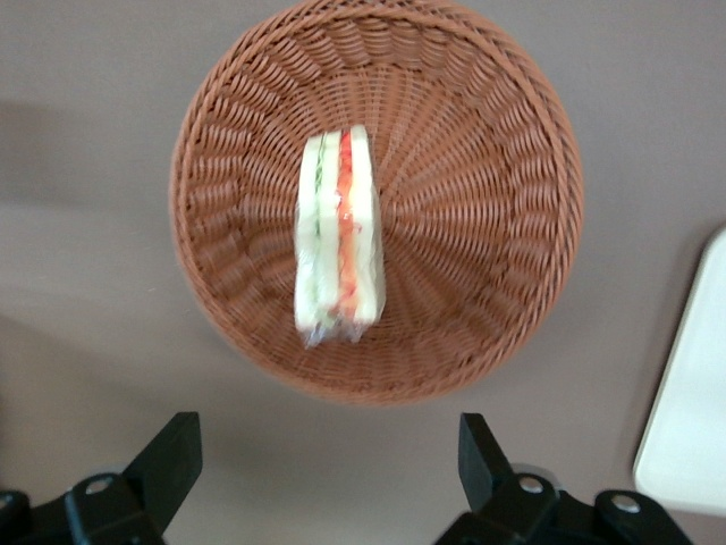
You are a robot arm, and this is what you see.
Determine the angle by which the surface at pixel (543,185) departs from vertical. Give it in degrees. 28 deg
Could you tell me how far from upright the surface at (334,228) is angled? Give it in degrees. 51 deg
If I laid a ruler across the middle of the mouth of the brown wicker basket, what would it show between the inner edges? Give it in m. 0.275 m
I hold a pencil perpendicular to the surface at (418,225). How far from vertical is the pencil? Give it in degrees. 3 deg
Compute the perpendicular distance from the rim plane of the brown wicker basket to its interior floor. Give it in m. 0.043 m
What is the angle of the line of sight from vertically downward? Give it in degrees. 15 deg
